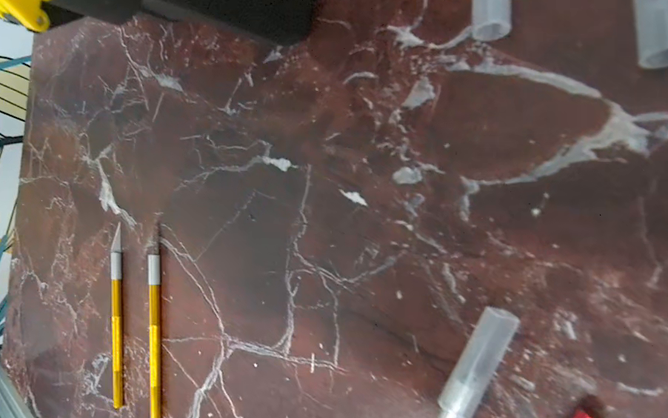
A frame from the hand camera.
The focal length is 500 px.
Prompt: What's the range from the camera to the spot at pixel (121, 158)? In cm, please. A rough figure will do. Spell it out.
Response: Thirty-eight centimetres

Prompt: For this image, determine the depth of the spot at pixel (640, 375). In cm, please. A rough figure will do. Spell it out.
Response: Eighteen centimetres

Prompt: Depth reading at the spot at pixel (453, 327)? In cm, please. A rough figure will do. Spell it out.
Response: Twenty-one centimetres

